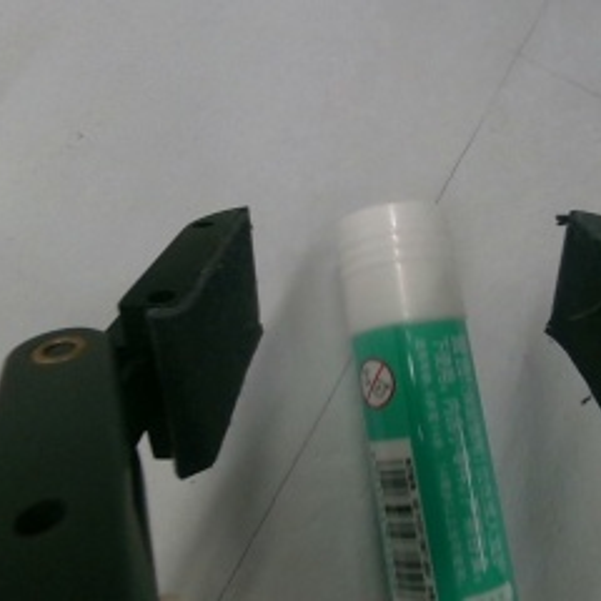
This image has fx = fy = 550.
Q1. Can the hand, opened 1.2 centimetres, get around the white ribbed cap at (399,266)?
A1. no

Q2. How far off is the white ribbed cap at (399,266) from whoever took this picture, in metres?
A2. 0.11 metres

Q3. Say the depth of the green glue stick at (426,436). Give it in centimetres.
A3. 10 centimetres

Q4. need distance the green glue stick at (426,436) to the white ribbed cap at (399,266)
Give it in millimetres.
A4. 34 millimetres

